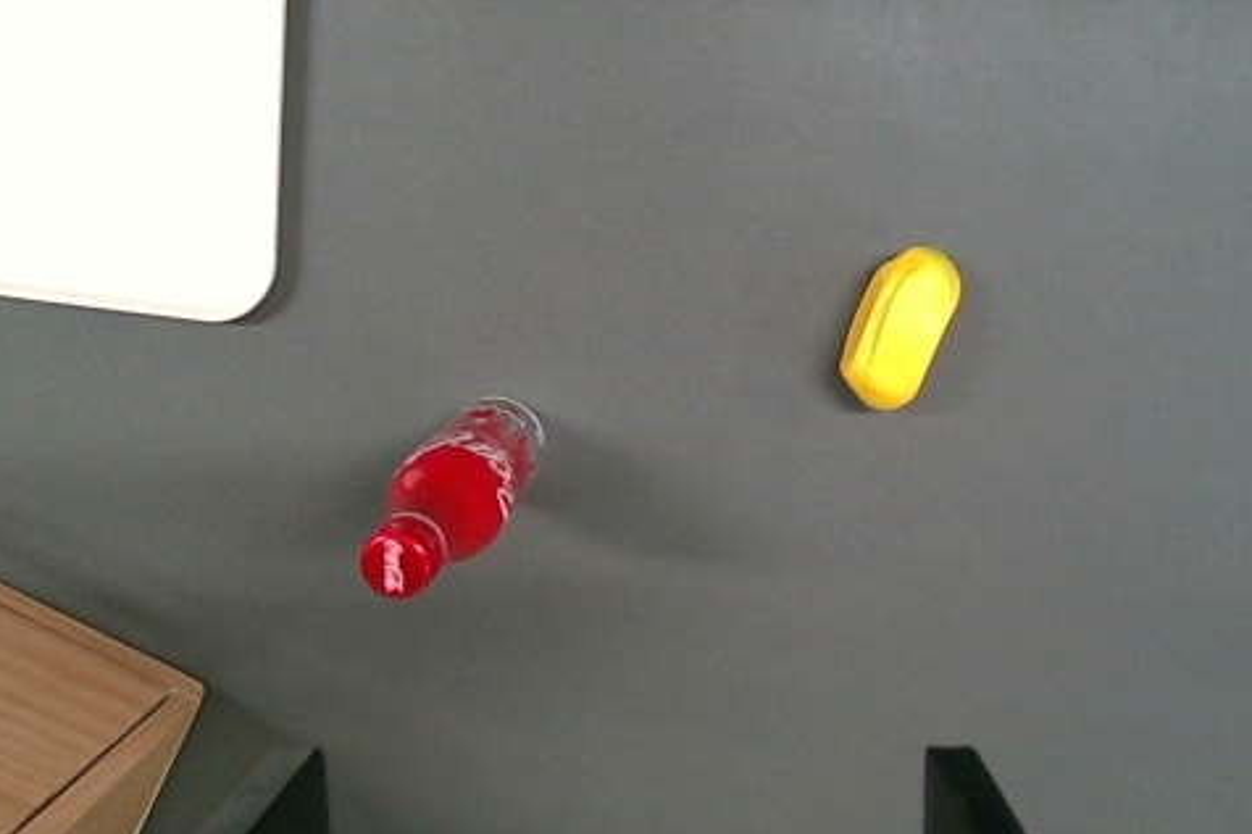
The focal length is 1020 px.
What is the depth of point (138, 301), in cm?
52.9
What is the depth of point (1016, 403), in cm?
53.8
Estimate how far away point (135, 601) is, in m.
0.570
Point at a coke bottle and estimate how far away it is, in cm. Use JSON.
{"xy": [458, 485], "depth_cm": 42.0}
